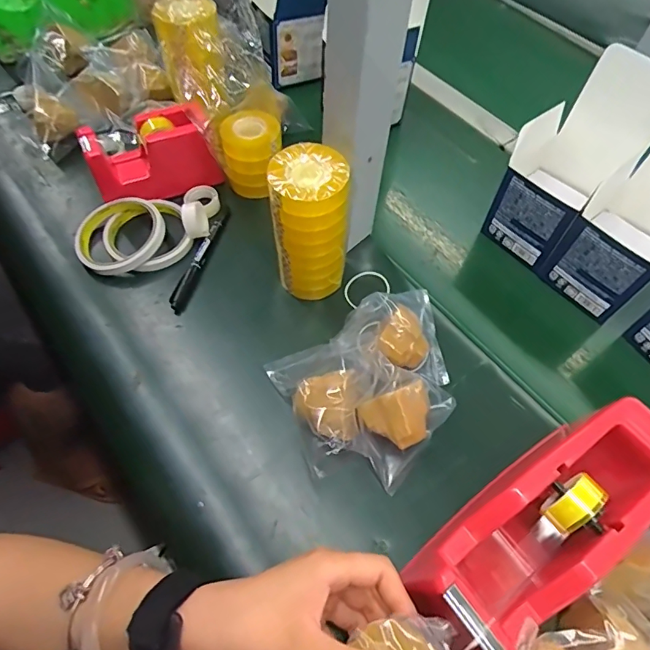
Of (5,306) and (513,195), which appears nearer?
(513,195)

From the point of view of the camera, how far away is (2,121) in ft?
1.75

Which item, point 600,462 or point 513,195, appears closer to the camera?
point 600,462

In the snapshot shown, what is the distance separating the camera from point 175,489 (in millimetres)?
362

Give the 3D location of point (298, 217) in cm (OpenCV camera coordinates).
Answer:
(-2.1, -8.4, 36.2)

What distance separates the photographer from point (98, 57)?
0.55 metres

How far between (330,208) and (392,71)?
0.11 metres

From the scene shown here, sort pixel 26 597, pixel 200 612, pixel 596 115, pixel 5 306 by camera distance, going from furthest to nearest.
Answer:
pixel 5 306 → pixel 596 115 → pixel 26 597 → pixel 200 612

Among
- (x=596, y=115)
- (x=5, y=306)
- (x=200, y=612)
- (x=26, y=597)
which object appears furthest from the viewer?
(x=5, y=306)

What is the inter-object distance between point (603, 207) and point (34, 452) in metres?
1.08

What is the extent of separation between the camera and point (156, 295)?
45.7 centimetres

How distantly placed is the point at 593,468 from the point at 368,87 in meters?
0.30

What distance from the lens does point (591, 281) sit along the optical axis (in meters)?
0.45

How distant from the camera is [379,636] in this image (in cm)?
24.9

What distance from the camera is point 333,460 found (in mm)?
384

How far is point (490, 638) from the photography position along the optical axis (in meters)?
0.25

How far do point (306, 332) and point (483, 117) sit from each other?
36.6 cm

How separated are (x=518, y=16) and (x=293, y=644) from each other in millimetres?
893

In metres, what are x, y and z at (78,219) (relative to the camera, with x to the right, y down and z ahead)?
(-0.256, -0.109, 0.483)

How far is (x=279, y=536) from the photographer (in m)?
0.35

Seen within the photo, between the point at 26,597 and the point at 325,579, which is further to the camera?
the point at 26,597

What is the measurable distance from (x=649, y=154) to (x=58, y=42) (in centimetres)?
62.7

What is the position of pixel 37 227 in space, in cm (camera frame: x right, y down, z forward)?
(-28.3, -9.6, 45.9)
